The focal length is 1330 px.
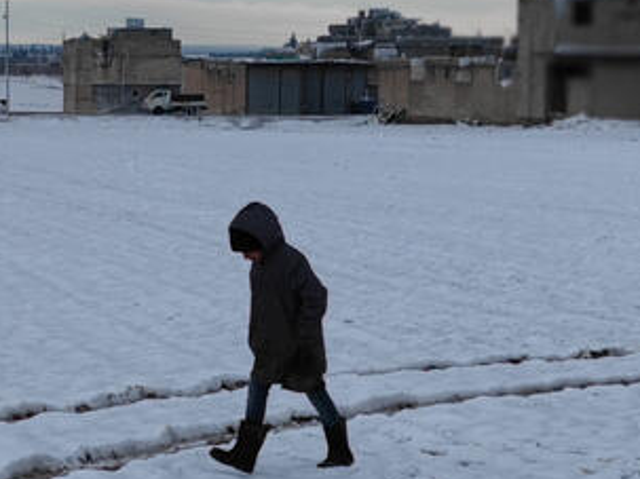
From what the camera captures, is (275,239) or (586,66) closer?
(586,66)

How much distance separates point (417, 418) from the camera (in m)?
11.5

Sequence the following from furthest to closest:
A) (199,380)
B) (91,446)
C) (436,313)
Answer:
(436,313), (199,380), (91,446)

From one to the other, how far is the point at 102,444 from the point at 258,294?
222cm

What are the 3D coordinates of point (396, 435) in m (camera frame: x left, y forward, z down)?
(-0.60, 10.93, 1.58)

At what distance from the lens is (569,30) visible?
2.28 m

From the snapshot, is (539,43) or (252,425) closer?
(539,43)

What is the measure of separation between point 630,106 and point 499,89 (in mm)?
531

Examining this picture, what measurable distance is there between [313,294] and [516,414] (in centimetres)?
338

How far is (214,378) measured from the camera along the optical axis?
12681 millimetres

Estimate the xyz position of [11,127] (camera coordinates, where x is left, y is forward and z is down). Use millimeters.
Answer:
(16783, 71391, -6084)

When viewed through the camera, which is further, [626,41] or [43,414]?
[43,414]

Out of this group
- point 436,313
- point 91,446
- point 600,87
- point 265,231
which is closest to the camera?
point 600,87

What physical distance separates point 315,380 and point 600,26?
7183 millimetres

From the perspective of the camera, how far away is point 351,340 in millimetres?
14737

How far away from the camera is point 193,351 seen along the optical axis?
14.0 metres

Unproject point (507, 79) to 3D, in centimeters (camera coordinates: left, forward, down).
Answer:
(-36, 263, -31)

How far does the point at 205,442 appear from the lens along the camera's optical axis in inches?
423

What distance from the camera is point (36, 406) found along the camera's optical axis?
11.5m

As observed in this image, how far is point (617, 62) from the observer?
2131 mm

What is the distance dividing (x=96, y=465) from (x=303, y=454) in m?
1.59

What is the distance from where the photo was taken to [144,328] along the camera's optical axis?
15151 millimetres

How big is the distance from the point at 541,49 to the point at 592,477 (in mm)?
7875
